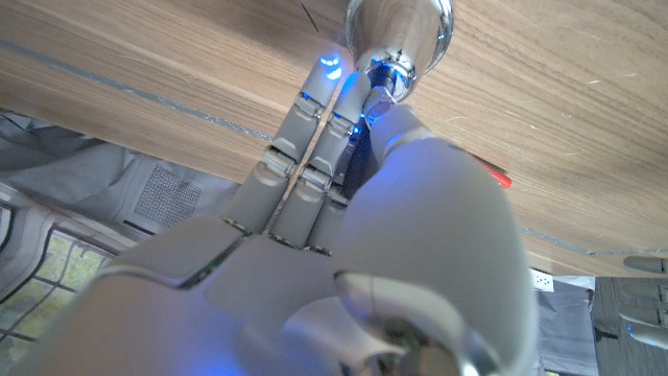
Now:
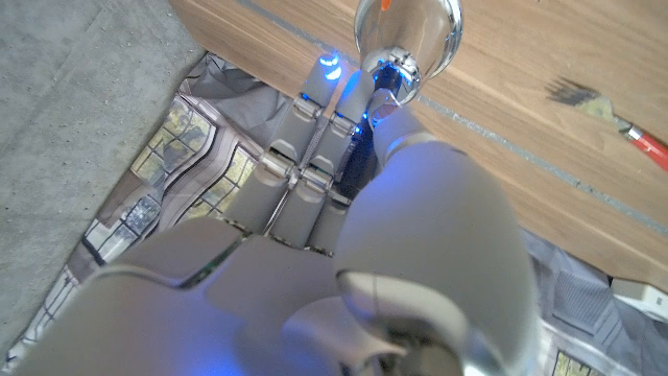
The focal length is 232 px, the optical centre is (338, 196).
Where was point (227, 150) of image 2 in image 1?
[35, 239]
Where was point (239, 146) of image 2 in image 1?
[56, 230]
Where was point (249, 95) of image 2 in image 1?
[76, 157]
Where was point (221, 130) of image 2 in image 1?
[21, 212]
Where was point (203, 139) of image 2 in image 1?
out of view
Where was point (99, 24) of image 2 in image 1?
out of view
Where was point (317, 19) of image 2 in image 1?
[106, 60]
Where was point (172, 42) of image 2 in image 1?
out of view
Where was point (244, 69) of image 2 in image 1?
[64, 126]
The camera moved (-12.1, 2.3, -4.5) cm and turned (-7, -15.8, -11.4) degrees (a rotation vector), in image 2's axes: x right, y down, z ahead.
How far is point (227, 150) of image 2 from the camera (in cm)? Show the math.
In image 1: (35, 239)
Lens distortion: small
Corrected for the turn = (35, 239) rotated by (7, 15.8, 11.4) degrees = (165, 163)
Parallax in x = 165 - 227 = -62 px
Pixels from centre = 165 - 338 = -173 px
Depth = (focal length * move right - pixels from centre * move ahead) / parallax = (232 * (-12.1) - (-173) * (-4.5)) / (-62) = (-2807.2 - 778.5) / (-62) = -3585.7 / (-62) = 57.8 cm
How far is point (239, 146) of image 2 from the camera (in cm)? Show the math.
In image 1: (56, 230)
Lens distortion: small
Corrected for the turn = (56, 230) rotated by (7, 15.8, 11.4) degrees = (178, 159)
Parallax in x = 178 - 239 = -61 px
Pixels from centre = 178 - 338 = -160 px
Depth = (focal length * move right - pixels from centre * move ahead) / parallax = (232 * (-12.1) - (-160) * (-4.5)) / (-61) = (-2807.2 - 720) / (-61) = -3527.2 / (-61) = 57.8 cm
